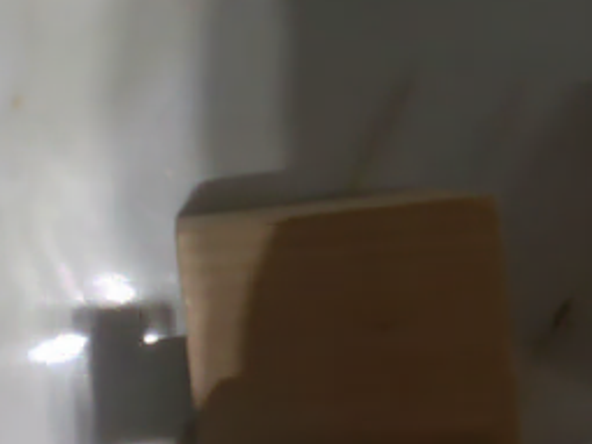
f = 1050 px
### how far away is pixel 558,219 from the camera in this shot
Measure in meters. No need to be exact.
0.26

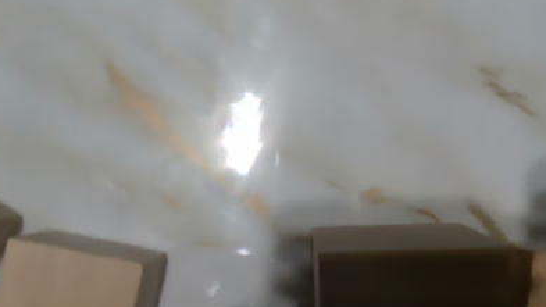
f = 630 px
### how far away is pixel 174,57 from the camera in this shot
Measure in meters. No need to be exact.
0.28

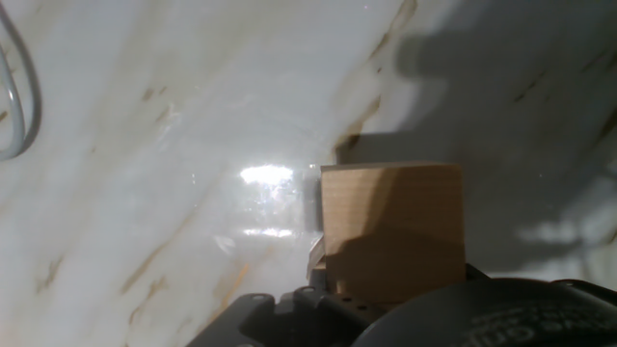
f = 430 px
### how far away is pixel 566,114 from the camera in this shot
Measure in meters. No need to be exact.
0.30

